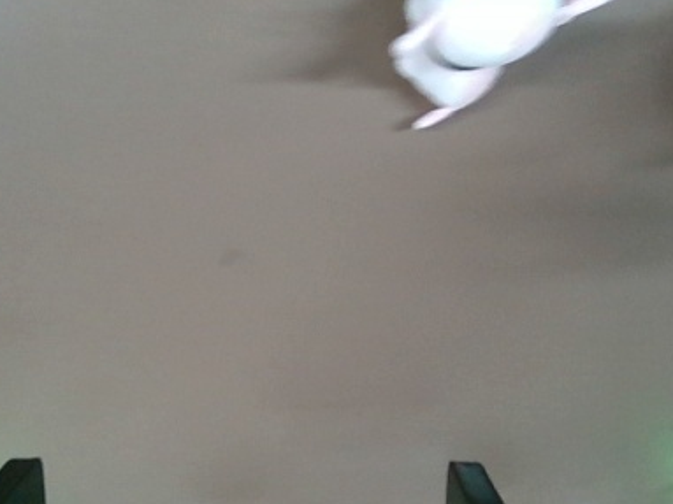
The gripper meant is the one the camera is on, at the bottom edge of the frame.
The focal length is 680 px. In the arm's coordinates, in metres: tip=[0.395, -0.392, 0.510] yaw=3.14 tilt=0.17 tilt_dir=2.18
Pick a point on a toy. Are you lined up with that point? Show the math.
Toy: pixel (491, 0)
Going straight down, the gripper lands at: (225, 191)
Offset right in the picture ≈ 0.192 m
Offset up in the picture ≈ 0.155 m
Picture right, in the arm's axes = (cos(yaw), sin(yaw)) = (cos(3.14), sin(3.14)) = (-1.000, 0.002)
Picture up, in the arm's axes = (-sin(yaw), cos(yaw)) = (-0.002, -1.000)
Move = offset right * picture right + offset up * picture up = 0.192 * (-1.000, 0.002) + 0.155 * (-0.002, -1.000) = (-0.192, -0.155) m
New position = tip + move = (0.395, -0.392) + (-0.192, -0.155) = (0.203, -0.547) m
Distance to move = sqrt((-0.192)^2 + (-0.155)^2) = 0.247 m
Lined up (within 0.02 m)? 0.247 >= 0.02, so no
